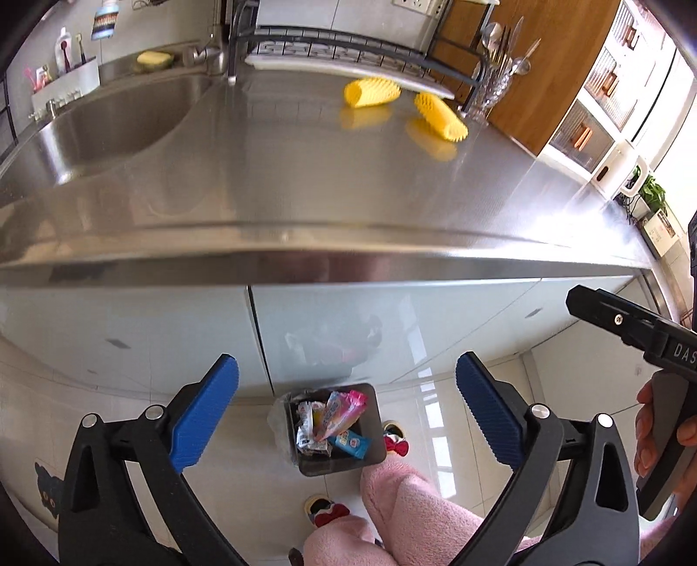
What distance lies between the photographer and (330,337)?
34.4cm

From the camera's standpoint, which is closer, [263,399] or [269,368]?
[269,368]

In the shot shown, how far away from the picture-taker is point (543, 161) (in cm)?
43.6

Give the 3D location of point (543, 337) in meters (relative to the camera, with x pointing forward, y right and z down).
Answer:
(0.857, 0.783, 0.230)

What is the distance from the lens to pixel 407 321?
13.23 inches

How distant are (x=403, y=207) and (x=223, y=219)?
12.7cm

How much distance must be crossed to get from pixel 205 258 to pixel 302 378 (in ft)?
1.570

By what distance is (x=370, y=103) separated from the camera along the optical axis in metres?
0.297

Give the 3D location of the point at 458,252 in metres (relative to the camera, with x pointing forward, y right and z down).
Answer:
(0.182, 0.079, -0.020)

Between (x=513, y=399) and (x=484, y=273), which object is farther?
(x=484, y=273)

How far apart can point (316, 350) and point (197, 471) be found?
71.0 cm

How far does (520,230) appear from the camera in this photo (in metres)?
0.226

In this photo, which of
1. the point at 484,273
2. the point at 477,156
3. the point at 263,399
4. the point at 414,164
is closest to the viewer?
the point at 484,273

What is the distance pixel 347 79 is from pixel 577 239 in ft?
1.421

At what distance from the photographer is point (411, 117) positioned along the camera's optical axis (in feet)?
1.034

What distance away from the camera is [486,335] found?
52.5 centimetres

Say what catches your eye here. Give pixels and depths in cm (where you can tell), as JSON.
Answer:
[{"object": "pink wrapper", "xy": [342, 412], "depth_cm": 56.9}, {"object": "dark square trash bin", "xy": [373, 462], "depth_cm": 49.7}, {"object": "dish rack", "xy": [349, 48]}, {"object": "steel counter", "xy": [349, 174], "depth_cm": 20.1}, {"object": "silver wrapper", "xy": [307, 436], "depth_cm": 58.4}, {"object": "blue packet", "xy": [351, 442], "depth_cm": 56.7}]

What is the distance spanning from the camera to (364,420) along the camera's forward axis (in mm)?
591
